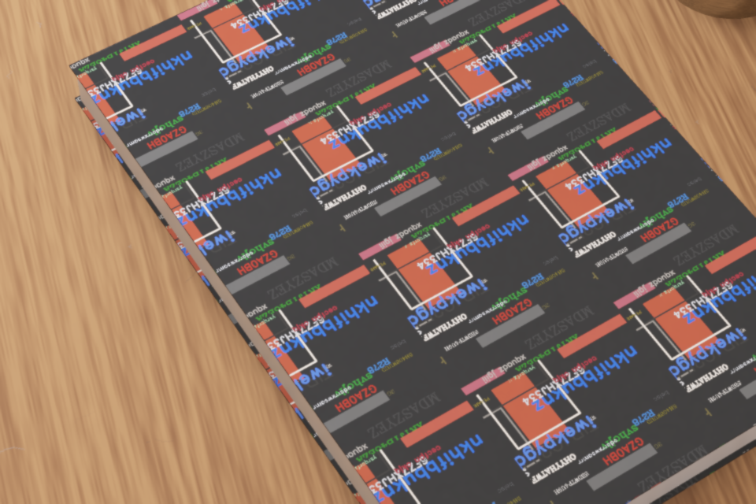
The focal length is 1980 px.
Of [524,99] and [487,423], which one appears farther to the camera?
[524,99]

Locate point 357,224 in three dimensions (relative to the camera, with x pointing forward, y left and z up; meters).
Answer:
(0.682, 0.007, 0.009)

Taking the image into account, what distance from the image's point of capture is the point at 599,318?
0.66 m

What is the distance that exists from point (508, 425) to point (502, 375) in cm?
1.9

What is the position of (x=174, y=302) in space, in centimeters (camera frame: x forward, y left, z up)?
(68.7, 7.1, -1.8)

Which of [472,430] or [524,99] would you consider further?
[524,99]

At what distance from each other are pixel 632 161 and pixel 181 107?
16.1 centimetres

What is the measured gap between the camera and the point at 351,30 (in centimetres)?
72.9

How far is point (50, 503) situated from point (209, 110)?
154 millimetres

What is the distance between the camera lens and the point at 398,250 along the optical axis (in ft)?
2.22

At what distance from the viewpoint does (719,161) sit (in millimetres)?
725

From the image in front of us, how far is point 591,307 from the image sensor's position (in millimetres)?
666

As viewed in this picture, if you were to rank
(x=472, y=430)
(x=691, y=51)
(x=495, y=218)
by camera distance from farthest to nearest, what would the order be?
(x=691, y=51) → (x=495, y=218) → (x=472, y=430)

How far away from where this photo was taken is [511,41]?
0.73 metres

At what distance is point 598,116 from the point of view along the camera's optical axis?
710mm

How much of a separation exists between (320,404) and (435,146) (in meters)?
0.11

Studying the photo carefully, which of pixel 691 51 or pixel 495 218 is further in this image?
pixel 691 51

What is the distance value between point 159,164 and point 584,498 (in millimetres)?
191

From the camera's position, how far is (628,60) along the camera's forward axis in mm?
750

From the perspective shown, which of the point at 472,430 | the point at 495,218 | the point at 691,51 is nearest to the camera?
the point at 472,430

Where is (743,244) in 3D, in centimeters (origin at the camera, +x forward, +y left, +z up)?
(68.1, -12.5, 0.3)

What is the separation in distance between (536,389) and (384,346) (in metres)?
0.05

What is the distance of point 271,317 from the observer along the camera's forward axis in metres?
0.66
